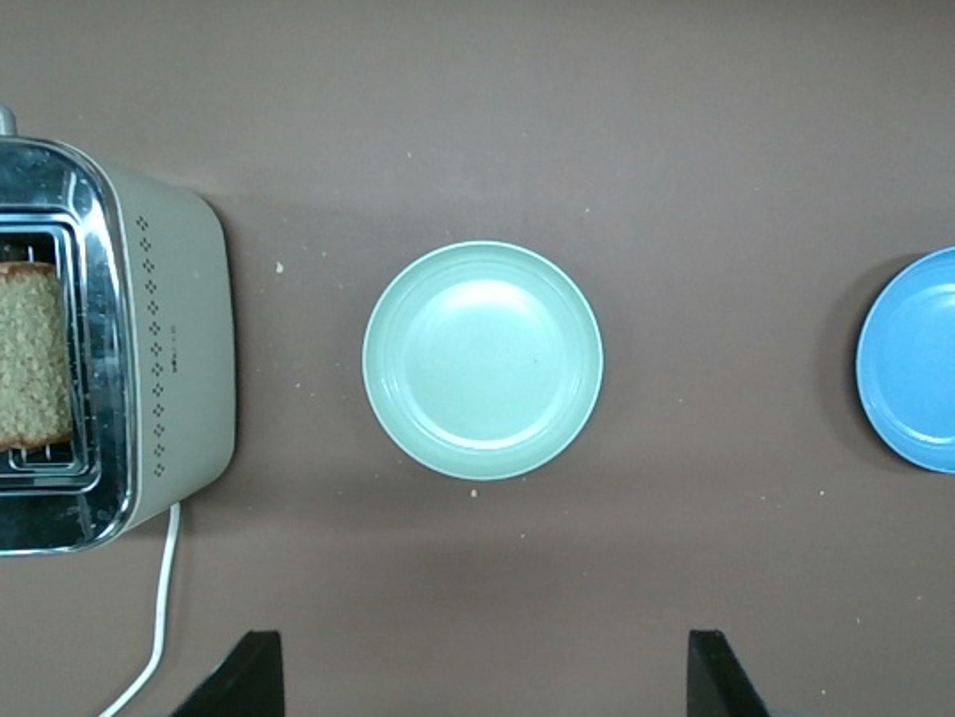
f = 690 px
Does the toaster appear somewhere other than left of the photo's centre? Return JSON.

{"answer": "no"}

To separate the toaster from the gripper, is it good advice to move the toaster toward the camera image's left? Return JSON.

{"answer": "yes"}

